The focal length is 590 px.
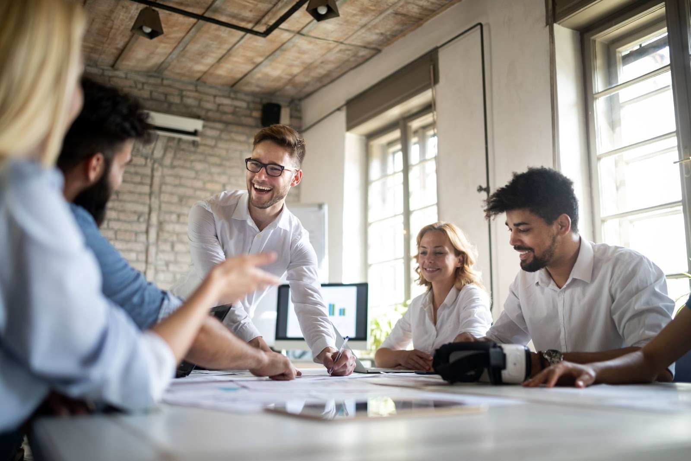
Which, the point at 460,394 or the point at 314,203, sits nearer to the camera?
the point at 460,394

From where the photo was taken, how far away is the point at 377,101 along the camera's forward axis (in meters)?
5.45

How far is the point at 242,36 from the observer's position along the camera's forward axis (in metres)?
5.14

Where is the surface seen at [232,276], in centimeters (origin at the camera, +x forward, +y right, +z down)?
(96, -18, 7)

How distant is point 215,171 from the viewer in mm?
6180

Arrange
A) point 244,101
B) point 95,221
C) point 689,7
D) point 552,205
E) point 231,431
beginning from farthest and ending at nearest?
point 244,101 → point 689,7 → point 552,205 → point 95,221 → point 231,431

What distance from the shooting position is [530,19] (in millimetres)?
4004

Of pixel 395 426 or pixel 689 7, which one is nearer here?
pixel 395 426

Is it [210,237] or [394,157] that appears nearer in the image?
[210,237]

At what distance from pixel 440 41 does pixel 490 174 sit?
1279mm

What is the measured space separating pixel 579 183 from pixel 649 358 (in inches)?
94.2

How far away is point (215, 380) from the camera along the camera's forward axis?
160cm

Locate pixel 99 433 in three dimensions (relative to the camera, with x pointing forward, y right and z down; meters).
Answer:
(0.68, -0.29, 0.24)

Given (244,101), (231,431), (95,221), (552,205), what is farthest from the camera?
(244,101)

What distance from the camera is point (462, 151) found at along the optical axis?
4.49 meters

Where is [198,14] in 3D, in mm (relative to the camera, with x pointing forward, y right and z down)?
(4723, -1174, -1727)

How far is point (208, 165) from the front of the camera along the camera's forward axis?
6152 millimetres

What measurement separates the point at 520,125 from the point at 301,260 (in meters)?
2.12

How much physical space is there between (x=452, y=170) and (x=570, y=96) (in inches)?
41.4

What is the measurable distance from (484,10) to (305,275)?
111 inches

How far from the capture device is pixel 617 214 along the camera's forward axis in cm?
366

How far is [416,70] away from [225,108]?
2.33 m

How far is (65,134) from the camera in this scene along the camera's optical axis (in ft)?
3.50
